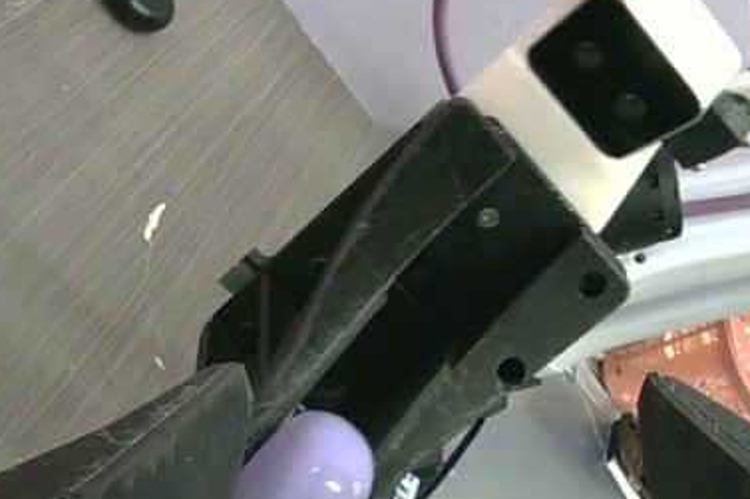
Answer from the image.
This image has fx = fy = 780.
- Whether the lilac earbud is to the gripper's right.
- no
